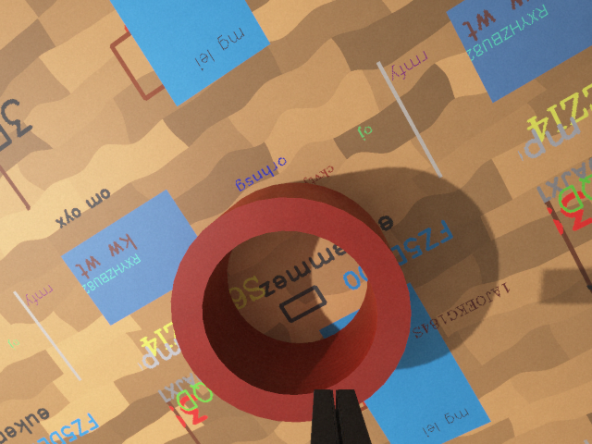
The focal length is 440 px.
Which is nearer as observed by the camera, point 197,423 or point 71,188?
point 71,188

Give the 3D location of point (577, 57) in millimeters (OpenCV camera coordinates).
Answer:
(130, -76, 201)

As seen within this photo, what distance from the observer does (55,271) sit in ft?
0.801

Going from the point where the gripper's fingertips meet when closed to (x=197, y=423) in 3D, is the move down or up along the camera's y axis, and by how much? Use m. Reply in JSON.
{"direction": "down", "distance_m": 0.059}

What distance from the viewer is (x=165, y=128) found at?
0.730 feet

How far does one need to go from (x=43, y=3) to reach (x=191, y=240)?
0.449 feet

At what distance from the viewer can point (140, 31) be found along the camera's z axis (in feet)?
0.700

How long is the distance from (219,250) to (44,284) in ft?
0.422

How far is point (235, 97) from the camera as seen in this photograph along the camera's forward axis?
0.711ft

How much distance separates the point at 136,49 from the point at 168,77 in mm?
20

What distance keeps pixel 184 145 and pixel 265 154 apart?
4.2cm

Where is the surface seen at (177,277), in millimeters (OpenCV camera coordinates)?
(-51, 24, 188)

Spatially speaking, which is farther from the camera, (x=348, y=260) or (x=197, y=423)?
(x=197, y=423)

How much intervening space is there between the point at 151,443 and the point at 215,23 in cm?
24.1

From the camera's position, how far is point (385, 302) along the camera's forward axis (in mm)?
183

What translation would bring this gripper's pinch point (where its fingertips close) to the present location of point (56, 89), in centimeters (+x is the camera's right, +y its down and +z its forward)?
(-13.4, -12.8, 8.4)

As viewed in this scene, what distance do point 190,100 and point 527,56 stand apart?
0.163 meters

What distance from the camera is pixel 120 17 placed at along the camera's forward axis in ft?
0.697

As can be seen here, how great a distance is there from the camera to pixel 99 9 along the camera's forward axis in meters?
0.212

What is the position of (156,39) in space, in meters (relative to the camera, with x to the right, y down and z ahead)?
(-0.068, -0.090, 0.213)

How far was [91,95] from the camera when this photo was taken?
0.727 feet

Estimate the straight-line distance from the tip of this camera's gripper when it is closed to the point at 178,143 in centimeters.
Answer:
15.0

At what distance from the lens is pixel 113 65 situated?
0.218 metres
